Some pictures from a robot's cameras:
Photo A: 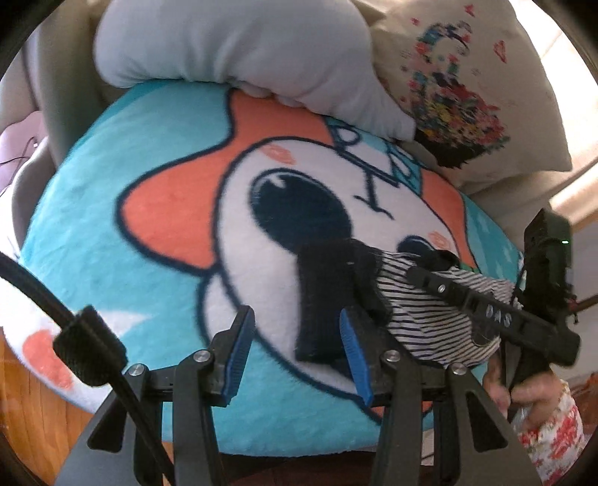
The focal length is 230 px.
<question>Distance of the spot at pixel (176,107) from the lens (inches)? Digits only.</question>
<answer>7.5</answer>
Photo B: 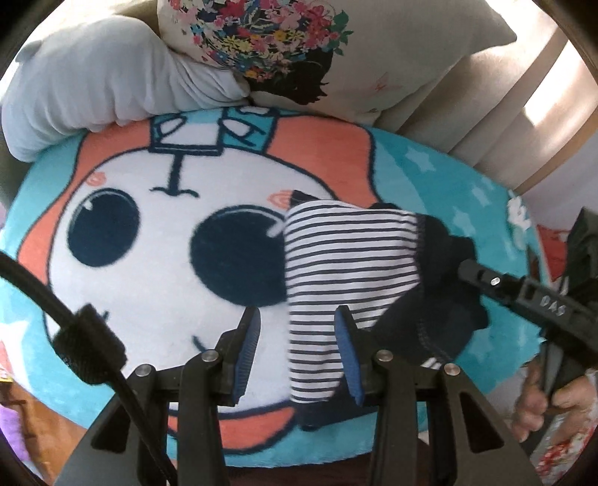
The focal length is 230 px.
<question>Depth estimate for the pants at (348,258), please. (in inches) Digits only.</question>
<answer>5.8</answer>
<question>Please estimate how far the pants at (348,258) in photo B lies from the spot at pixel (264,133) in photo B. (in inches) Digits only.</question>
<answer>7.3</answer>
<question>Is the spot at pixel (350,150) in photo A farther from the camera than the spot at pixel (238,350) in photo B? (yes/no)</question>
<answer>yes</answer>
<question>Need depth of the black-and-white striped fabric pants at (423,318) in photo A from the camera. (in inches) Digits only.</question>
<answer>7.3</answer>
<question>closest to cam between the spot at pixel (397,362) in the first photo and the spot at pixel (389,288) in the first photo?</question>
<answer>spot at pixel (397,362) in the first photo</answer>
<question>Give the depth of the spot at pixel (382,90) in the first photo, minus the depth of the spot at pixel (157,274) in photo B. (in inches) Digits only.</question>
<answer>2.5</answer>
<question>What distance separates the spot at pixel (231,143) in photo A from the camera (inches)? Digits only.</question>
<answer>7.9</answer>
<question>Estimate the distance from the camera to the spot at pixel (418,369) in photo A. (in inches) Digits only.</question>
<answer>2.5</answer>
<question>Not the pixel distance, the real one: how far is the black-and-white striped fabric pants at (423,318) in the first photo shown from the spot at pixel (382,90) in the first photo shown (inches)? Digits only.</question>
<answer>10.8</answer>
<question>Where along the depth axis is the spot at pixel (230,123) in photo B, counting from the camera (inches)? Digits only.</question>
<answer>9.4</answer>
